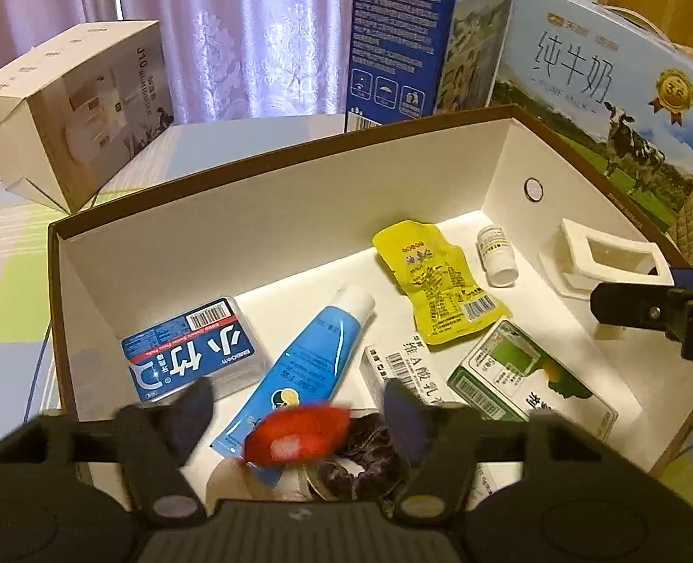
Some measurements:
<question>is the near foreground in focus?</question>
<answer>No, it's blurry</answer>
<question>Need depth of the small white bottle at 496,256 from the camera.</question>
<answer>0.311 meters</answer>
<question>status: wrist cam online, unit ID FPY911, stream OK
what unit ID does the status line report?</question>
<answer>The unit ID is FPY911.</answer>
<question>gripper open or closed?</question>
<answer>The gripper is open, with its fingers apart.</answer>
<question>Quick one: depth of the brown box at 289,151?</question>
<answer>0.221 meters</answer>
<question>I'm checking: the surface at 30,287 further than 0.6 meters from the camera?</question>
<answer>no</answer>
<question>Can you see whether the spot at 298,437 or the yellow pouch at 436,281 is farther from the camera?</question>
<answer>the yellow pouch</answer>
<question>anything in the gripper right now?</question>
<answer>Unclear, blurry red object between the fingers</answer>
